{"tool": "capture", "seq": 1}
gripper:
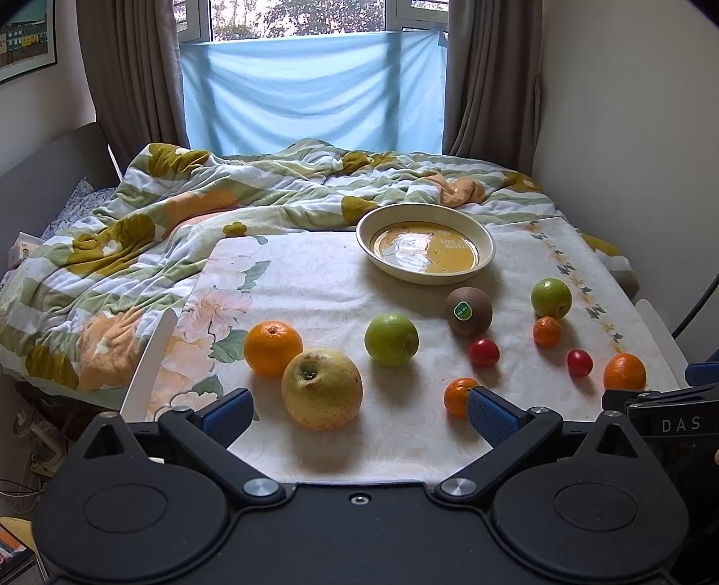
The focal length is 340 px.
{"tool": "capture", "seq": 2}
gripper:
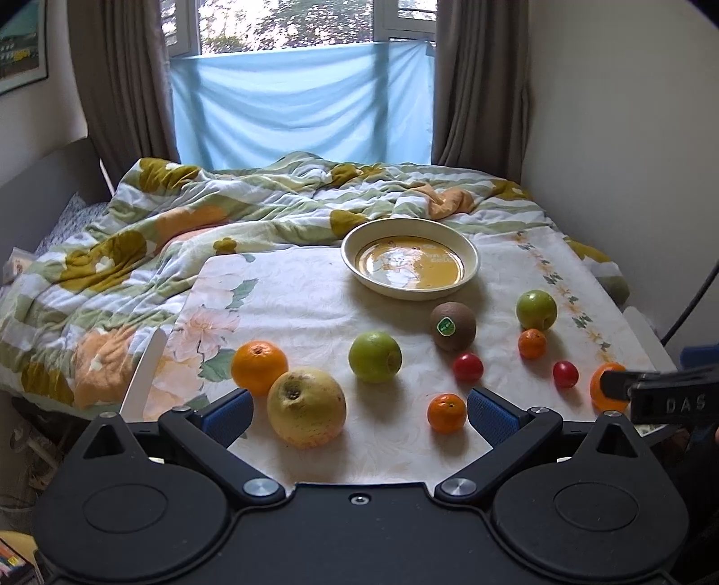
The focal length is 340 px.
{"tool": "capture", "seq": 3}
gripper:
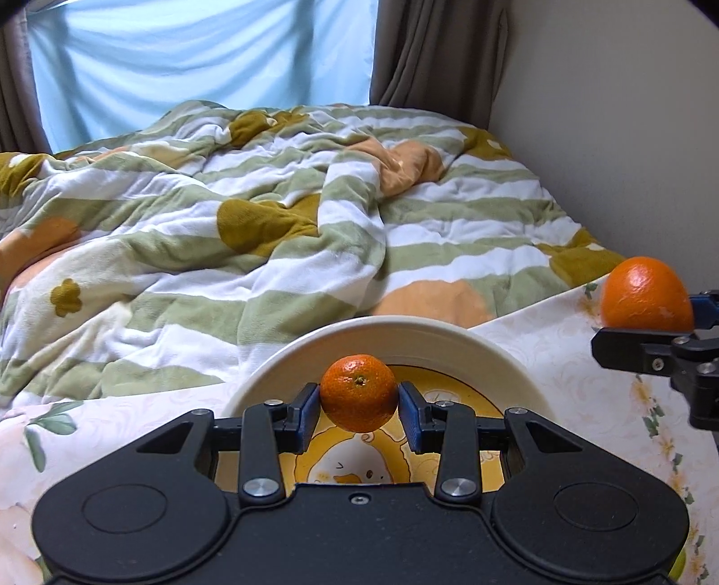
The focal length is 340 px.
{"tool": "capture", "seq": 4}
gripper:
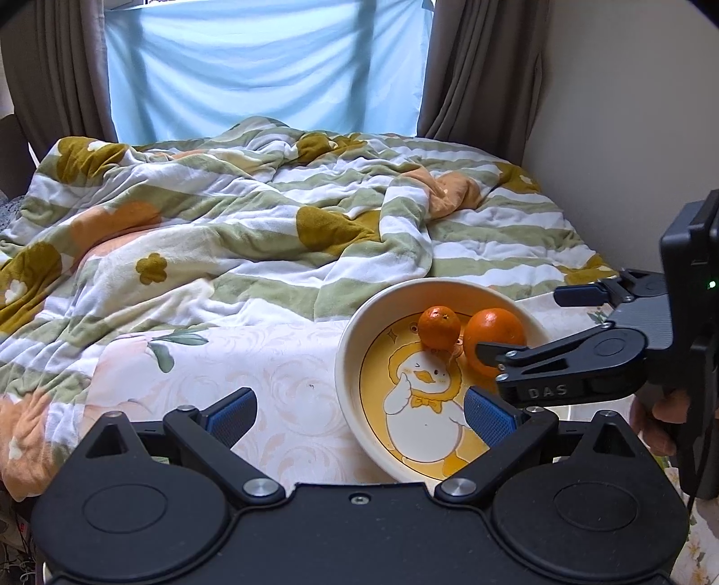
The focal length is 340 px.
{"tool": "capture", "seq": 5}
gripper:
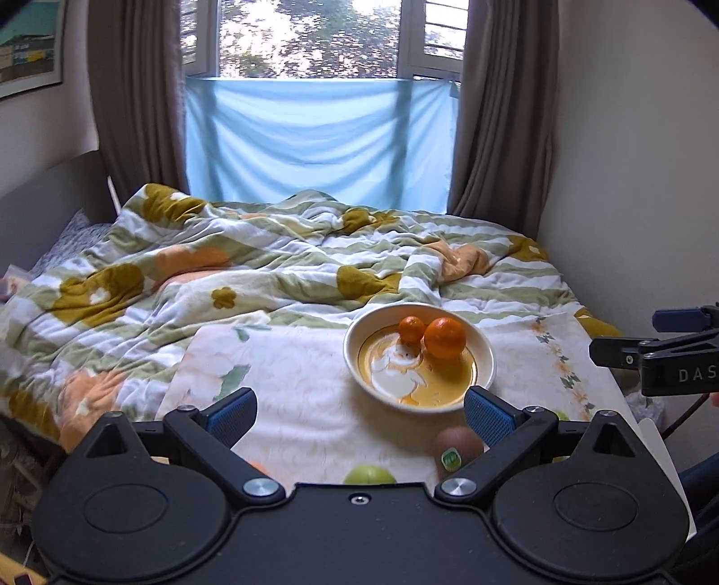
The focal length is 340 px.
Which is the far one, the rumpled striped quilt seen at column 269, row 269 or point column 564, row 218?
point column 564, row 218
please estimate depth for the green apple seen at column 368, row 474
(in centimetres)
26.8
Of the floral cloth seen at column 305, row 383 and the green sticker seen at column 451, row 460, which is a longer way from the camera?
floral cloth
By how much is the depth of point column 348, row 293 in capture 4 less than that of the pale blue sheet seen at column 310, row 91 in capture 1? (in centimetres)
81.1
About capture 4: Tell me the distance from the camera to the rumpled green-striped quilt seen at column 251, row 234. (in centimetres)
60.5
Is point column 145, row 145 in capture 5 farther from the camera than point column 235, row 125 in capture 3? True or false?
True
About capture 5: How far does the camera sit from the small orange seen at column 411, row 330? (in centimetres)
44.8
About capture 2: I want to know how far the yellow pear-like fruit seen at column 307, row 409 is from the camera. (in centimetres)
25.4
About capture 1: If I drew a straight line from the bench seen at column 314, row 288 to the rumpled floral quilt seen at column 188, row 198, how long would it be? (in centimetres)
72.6
